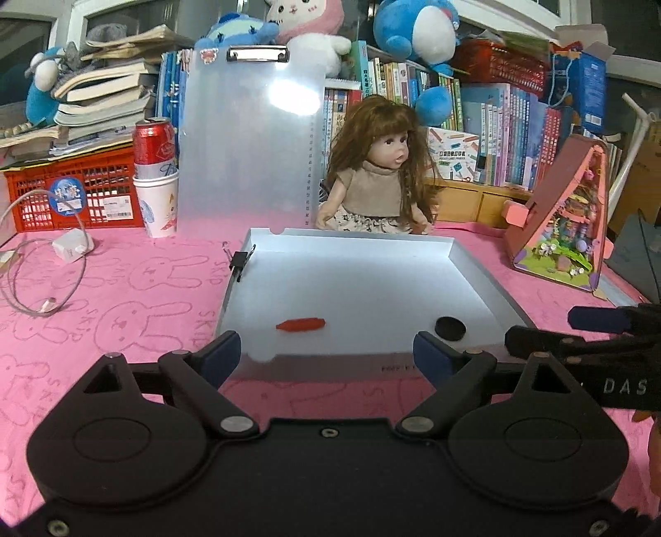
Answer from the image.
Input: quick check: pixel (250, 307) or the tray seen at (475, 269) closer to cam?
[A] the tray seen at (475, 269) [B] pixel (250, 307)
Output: B
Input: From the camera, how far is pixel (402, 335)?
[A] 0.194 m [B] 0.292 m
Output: B
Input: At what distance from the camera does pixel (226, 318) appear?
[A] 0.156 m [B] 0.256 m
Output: B
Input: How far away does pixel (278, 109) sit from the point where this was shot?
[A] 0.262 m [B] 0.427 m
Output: B
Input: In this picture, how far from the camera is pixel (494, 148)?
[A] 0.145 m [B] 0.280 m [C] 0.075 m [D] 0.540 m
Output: D
